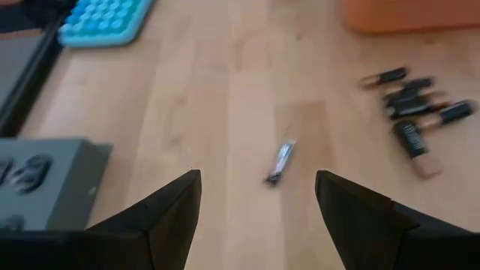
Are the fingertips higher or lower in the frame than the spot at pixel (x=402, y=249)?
higher

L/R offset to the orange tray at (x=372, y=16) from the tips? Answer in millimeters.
right by 120

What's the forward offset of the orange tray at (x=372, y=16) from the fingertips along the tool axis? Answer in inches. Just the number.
6.8

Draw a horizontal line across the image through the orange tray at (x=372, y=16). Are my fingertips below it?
yes

